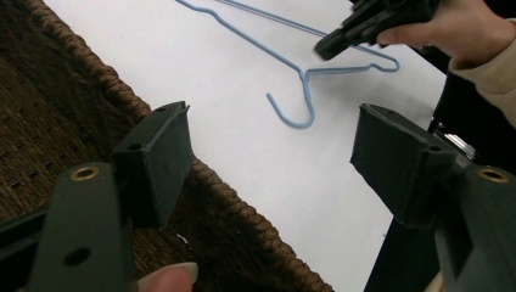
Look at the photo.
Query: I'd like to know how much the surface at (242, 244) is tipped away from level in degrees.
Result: 90 degrees
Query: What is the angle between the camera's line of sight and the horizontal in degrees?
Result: 54 degrees
